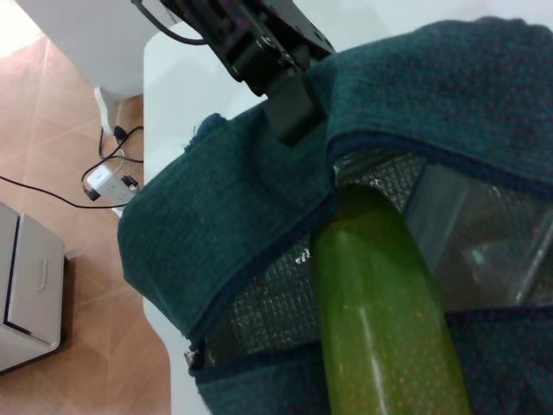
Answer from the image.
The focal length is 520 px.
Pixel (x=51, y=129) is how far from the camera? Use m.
Around 1.805 meters.

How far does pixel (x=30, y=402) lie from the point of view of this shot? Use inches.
Around 50.2 inches.

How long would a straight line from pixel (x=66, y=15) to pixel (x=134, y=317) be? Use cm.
Around 82.9 centimeters.

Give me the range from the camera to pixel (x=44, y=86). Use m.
Around 1.958 meters.

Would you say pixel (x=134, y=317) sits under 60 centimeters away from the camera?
No.

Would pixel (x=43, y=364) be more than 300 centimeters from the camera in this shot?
No.

